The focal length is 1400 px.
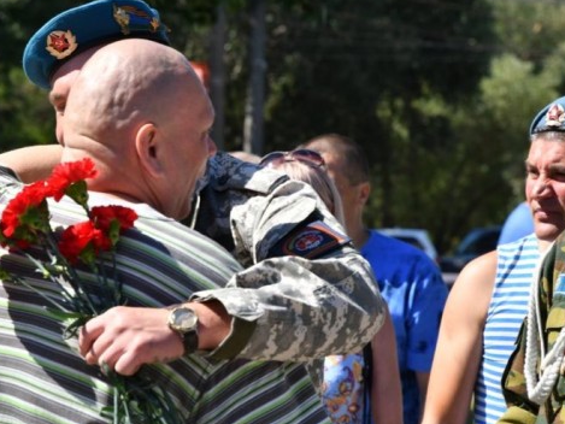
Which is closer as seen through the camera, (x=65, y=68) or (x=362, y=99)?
(x=65, y=68)

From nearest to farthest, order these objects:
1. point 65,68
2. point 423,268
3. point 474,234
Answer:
1. point 65,68
2. point 423,268
3. point 474,234

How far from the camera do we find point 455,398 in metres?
3.86

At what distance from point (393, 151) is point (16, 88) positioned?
10.2m

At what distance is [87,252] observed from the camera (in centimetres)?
227

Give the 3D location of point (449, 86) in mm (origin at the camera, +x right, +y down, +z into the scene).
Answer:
(4342, -3264, 36431)

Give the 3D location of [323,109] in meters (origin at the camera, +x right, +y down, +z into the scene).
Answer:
(1.00, -2.52, 34.33)

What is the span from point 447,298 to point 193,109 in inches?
79.4

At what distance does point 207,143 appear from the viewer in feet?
8.32

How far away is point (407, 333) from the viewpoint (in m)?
4.95

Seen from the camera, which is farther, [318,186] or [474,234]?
[474,234]

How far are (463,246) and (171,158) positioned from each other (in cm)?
2886

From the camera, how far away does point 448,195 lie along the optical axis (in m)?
48.7

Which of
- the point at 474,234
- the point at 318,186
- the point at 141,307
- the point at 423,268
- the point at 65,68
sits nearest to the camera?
the point at 141,307

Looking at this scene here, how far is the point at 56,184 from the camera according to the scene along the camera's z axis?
2.26 m

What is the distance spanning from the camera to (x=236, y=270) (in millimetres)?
2425

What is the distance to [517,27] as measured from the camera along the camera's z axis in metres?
54.0

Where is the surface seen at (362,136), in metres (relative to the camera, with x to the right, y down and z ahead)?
(1.96, -1.86, 34.62)

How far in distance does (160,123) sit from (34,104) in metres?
35.9

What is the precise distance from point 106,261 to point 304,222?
1.21 feet

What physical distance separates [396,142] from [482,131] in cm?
780

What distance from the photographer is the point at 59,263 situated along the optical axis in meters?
2.30
